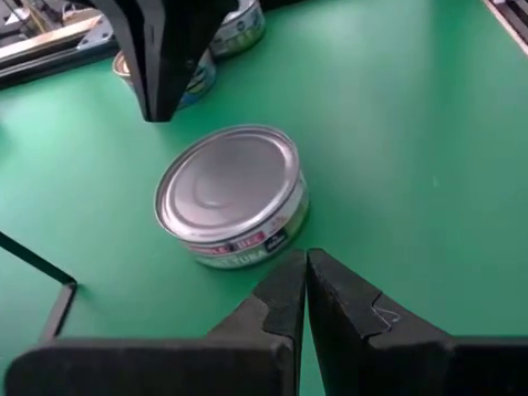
Prompt: Tell me how wide the can is.
A) 48mm B) 80mm C) 29mm D) 134mm
Response: B

Prompt: Depth of the can from the viewer?
A) 86mm B) 187mm C) 277mm D) 127mm
Response: B

